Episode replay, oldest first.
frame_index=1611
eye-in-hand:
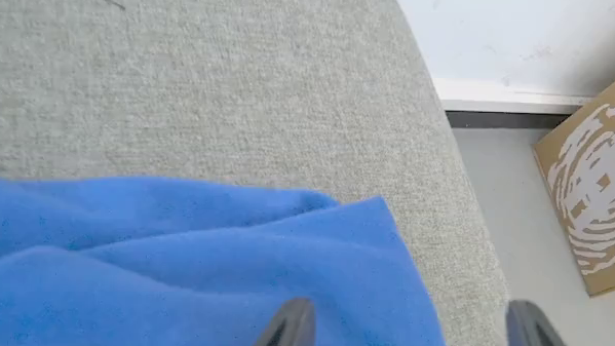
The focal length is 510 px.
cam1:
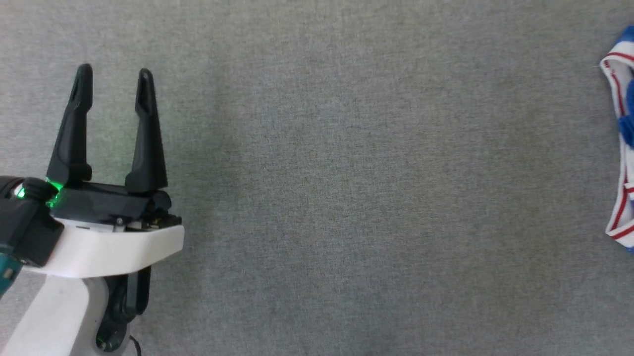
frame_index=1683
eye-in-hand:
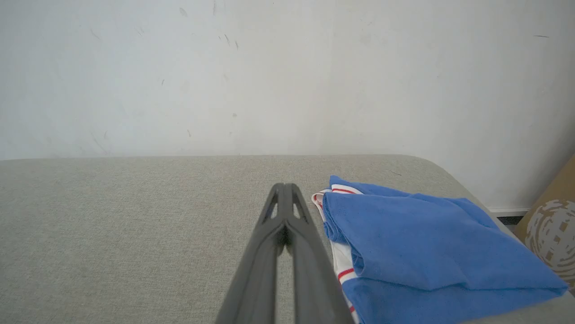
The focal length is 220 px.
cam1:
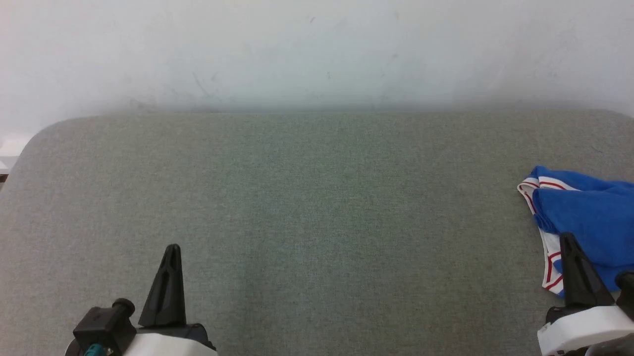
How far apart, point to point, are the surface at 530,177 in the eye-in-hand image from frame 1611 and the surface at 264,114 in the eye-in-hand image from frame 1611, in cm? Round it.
about 66cm
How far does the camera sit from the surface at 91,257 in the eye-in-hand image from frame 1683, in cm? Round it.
about 23cm
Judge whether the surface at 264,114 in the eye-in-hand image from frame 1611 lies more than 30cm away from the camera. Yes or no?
no
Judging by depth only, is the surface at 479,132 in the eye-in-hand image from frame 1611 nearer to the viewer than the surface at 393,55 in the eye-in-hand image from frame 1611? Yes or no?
no
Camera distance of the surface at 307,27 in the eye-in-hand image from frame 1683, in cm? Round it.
about 43cm
